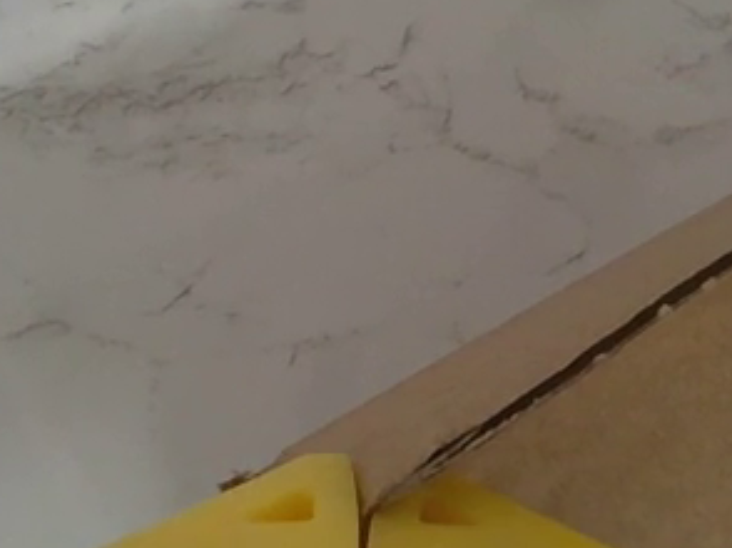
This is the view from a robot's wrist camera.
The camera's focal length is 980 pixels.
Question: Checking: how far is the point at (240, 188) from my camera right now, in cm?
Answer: 31.7 cm

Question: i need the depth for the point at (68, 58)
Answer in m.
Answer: 0.323 m

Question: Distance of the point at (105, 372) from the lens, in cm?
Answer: 29.1 cm

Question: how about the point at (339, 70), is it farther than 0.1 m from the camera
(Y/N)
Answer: Y

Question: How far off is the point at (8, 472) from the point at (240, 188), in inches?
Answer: 4.3 in

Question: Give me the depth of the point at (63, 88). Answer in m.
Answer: 0.319 m

